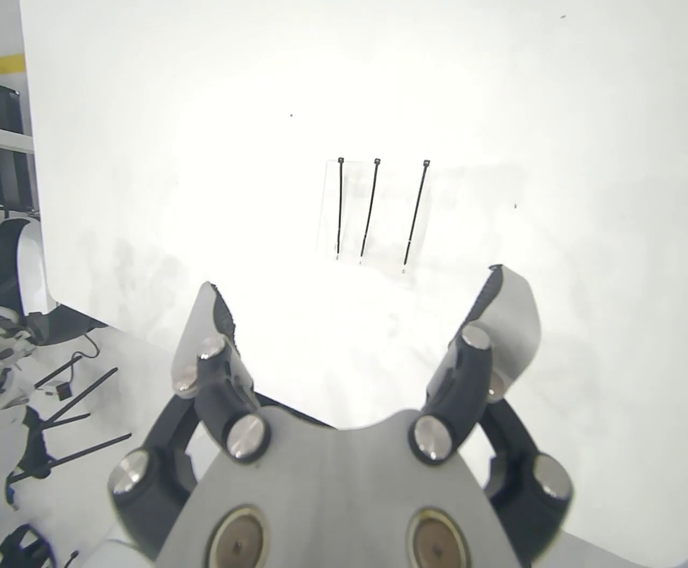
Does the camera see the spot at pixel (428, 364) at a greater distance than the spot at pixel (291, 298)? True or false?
false
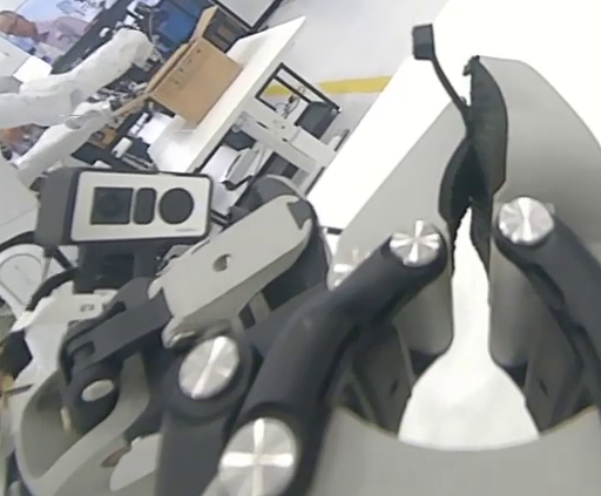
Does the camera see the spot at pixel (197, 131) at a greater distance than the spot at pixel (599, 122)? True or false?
true
